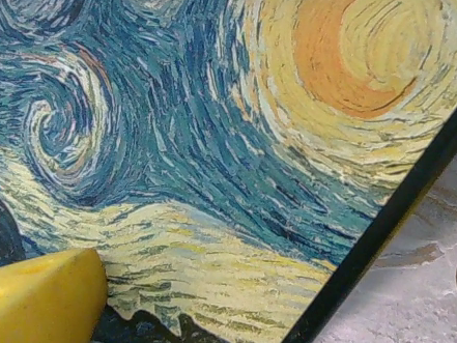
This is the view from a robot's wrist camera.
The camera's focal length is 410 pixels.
Compute the x-y correction (gripper frame, no approach) needed to point the gripper at the painted lid @ (202, 69). Measure in metres. -> 0.018 metres to the left, 0.041 metres up
How far does the TCP still need to travel forward to reach the level of the painted lid @ (202, 69), in metres? -> 0.018 metres
